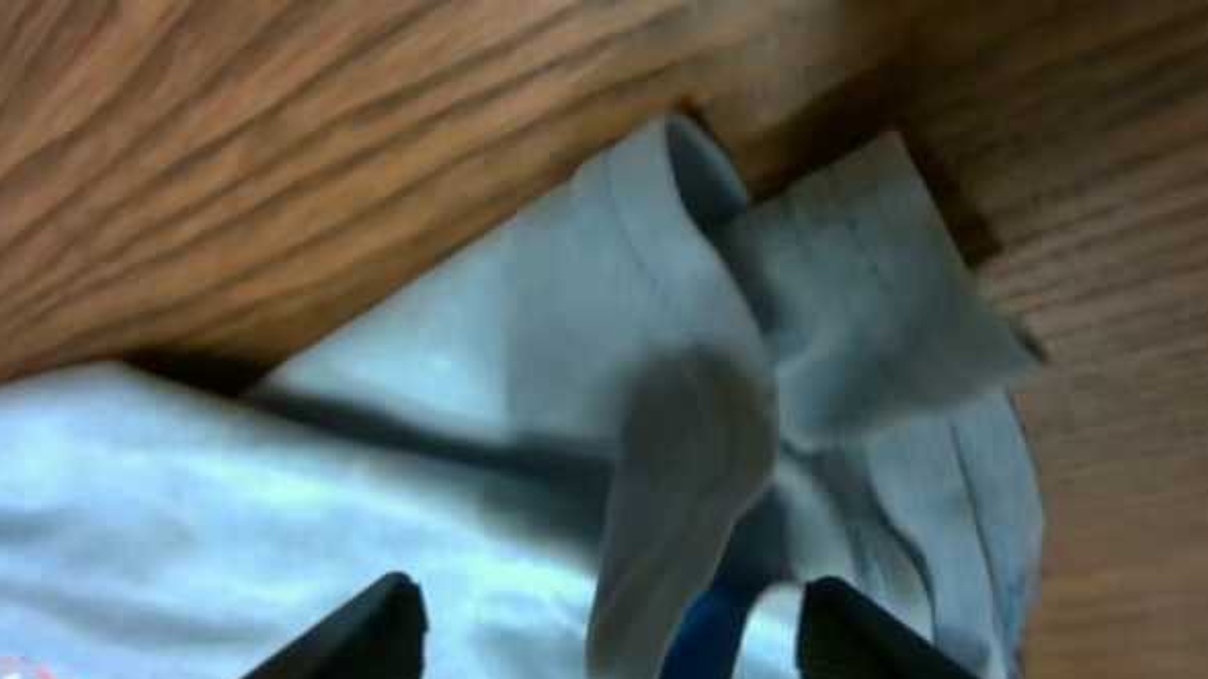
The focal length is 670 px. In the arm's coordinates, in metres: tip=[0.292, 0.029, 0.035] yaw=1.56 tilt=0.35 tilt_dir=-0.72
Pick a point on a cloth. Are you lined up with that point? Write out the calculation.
Cloth: pixel (663, 417)
Going straight down, the gripper lands at: (644, 478)
Gap right in the image ≈ 0.002 m
Gap up in the image ≈ 0.010 m
Image right, in the arm's axes = (cos(yaw), sin(yaw)) = (cos(1.56), sin(1.56)) = (0.011, 1.000)
Image up, in the arm's axes = (-sin(yaw), cos(yaw)) = (-1.000, 0.011)
Move = gap right × image right + gap up × image up = 0.002 × (0.011, 1.000) + 0.010 × (-1.000, 0.011) = (-0.010, 0.002) m
Target = tip + move = (0.292, 0.029) + (-0.010, 0.002) = (0.282, 0.031) m
Distance to move = √((-0.010)² + 0.002²) = 0.010 m
Lined up (within 0.02 m)? 0.010 < 0.02, so yes
